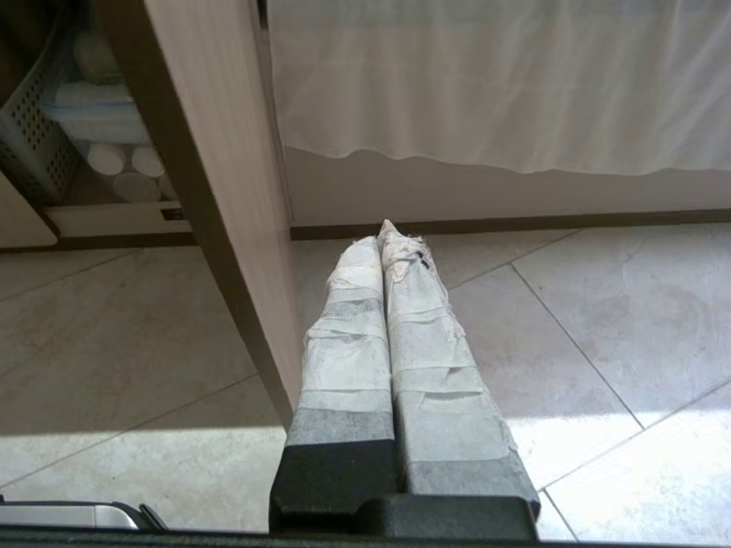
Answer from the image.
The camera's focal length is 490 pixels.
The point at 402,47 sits 0.61 m from the camera.
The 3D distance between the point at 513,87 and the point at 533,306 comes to 0.38 m.
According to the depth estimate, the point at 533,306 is 0.87 m from the camera.
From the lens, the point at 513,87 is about 0.66 m away.
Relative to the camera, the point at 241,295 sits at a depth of 0.26 m.
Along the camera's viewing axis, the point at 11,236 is 0.84 m out.
